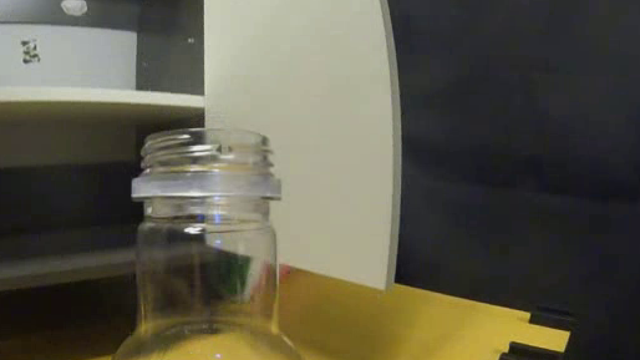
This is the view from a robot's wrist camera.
Question: Give me the range from the camera to the spot at 448,30. (Unit: mm) Number only.
Answer: 674

Question: How far into the scene is the spot at 211,351, counting from the camera? (Unit: mm) Number only.
Answer: 88

Question: Tell me: the spot at 499,104 or the spot at 248,128, which is nearer the camera?
Answer: spot at 248,128

